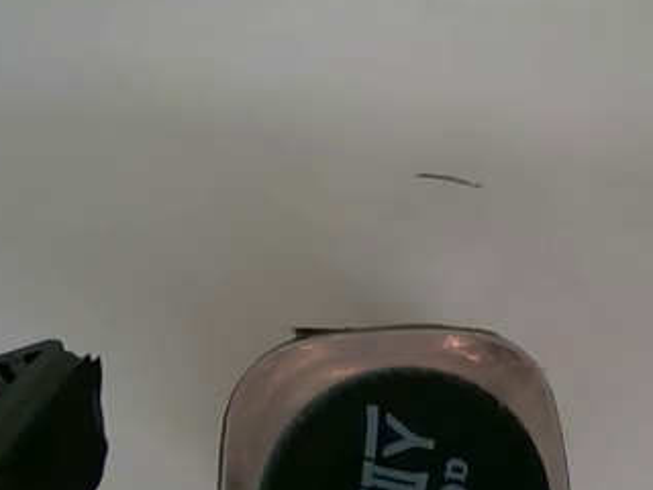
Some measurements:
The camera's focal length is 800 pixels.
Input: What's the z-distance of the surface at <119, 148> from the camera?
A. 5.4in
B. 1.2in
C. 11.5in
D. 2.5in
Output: C
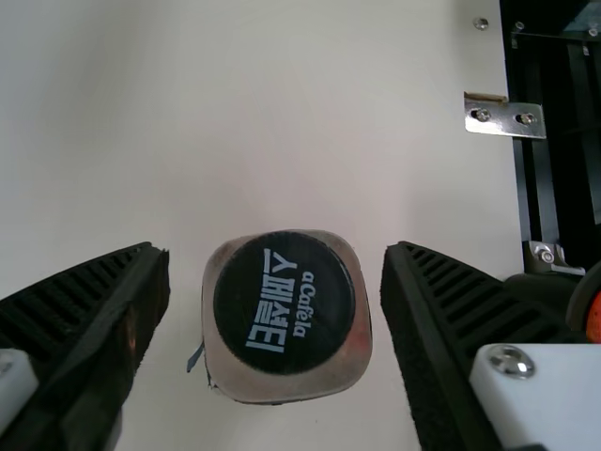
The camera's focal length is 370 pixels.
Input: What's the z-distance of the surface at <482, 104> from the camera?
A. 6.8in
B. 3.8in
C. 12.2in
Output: C
